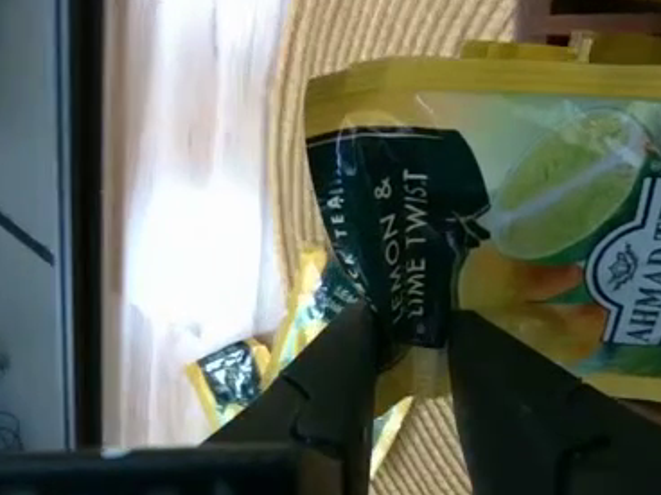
Is the distance from the camera to the surface at (x=388, y=234) greater than the distance to the surface at (x=288, y=117)? Reply YES or NO.
Answer: NO.
Going by depth from the camera, is the surface at (x=396, y=388) the nearer one relative to the surface at (x=203, y=395)? Reply YES or NO.
Answer: YES.
how far away is the surface at (x=187, y=205) from the camera in this shot
Use cm.
Answer: Approximately 29.3 centimetres.
Estimate the real-world distance between the surface at (x=288, y=117) and the surface at (x=133, y=424). Use cm.
Answer: Approximately 24.2 centimetres.
Is the surface at (x=471, y=230) nearer than 20 centimetres to the camera or not? Reply YES or NO.
Answer: YES.
